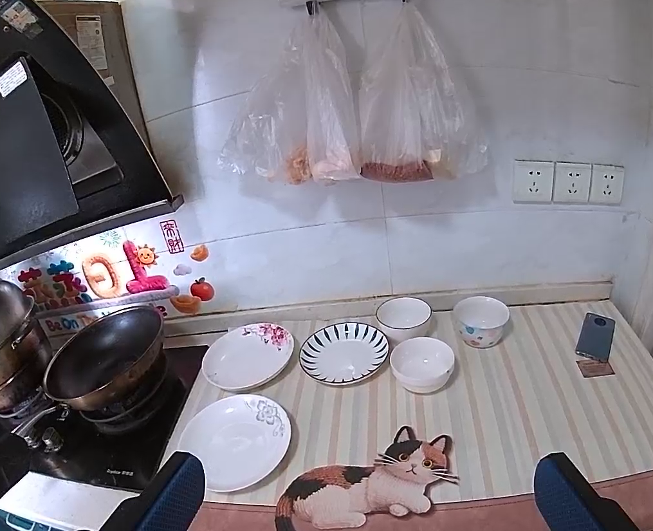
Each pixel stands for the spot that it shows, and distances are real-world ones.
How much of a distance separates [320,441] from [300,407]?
0.091 meters

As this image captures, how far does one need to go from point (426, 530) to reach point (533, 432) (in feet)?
0.807

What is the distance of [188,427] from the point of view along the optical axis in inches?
26.73

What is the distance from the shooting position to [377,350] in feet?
2.582

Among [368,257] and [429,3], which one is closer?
[429,3]

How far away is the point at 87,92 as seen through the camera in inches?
20.90

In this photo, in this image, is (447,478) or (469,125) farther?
(469,125)

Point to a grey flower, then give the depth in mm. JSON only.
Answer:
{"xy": [233, 442], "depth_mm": 644}

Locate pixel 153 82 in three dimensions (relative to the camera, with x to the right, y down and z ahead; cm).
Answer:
(-35.0, -38.1, 69.0)

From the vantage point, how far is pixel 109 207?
73.8 cm

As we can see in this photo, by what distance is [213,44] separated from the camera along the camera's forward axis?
2.140 feet

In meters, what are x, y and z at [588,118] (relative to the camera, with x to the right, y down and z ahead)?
(0.500, -0.322, 0.634)

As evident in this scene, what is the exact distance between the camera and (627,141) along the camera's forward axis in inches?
25.03

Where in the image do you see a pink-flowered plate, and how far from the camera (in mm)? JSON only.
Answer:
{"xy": [248, 356], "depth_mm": 851}

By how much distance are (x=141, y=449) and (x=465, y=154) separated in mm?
810

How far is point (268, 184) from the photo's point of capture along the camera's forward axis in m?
0.790

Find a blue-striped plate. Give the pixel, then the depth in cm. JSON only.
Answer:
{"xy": [343, 352], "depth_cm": 81.0}

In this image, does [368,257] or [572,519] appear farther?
[368,257]

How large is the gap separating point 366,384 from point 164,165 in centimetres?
61.0

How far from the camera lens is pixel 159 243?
0.874 metres
